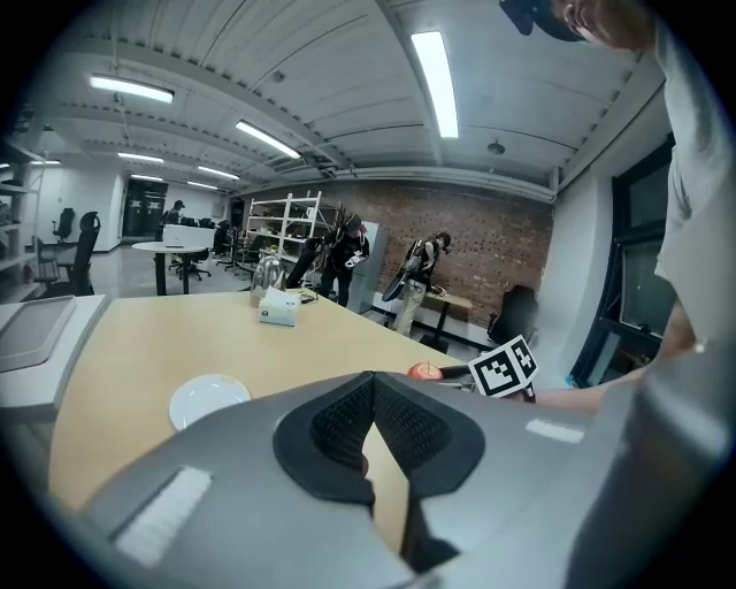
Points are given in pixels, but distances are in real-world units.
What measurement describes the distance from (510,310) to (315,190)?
459.2 centimetres

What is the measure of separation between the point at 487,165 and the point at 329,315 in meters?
3.180

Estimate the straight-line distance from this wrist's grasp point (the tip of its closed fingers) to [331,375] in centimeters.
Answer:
35.0

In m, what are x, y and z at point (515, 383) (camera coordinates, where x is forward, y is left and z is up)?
(0.168, -0.186, -0.122)

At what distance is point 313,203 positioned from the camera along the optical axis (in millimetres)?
3184

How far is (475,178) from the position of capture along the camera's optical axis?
2.008 meters

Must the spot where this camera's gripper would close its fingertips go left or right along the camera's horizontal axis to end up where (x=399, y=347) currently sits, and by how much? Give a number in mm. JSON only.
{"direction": "right", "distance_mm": 98}

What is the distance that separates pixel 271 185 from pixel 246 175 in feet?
2.990

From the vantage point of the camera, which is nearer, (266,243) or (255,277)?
(255,277)

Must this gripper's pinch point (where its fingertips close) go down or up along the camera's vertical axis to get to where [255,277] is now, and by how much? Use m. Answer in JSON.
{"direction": "up", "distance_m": 0.099}

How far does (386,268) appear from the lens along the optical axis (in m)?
3.151

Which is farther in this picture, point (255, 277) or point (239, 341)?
point (255, 277)

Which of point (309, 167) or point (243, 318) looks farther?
point (309, 167)

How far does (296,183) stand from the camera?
157.13 inches

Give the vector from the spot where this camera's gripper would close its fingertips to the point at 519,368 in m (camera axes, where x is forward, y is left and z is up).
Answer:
(0.062, -0.184, -0.050)

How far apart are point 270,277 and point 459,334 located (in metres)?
2.889

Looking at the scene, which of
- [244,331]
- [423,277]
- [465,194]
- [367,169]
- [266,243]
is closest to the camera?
[244,331]

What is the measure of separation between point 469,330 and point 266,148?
536.1cm

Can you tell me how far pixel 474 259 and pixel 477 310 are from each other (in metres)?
0.816

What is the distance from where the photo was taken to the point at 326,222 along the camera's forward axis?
3645 mm

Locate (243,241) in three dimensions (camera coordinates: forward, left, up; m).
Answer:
(3.848, 3.324, 1.246)

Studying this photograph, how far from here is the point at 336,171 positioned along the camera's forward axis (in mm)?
3028

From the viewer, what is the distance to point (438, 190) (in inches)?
102.90

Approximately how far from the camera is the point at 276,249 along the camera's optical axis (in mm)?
3717

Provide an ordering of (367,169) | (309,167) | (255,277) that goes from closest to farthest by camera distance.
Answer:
1. (255,277)
2. (367,169)
3. (309,167)

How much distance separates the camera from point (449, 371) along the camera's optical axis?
1.065ft

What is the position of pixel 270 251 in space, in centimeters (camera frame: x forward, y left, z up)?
(371.0, 235.1, 88.2)
